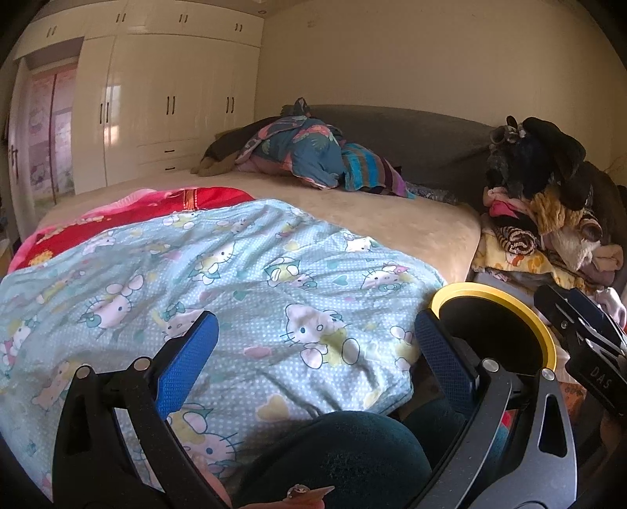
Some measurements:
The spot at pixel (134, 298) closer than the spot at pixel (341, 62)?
Yes.
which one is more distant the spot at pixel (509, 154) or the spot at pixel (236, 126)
The spot at pixel (236, 126).
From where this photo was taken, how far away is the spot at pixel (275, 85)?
Approximately 249.7 centimeters.
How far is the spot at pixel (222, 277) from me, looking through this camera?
Approximately 41.5 centimeters.
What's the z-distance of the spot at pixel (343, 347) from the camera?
Approximately 27.9 centimeters.
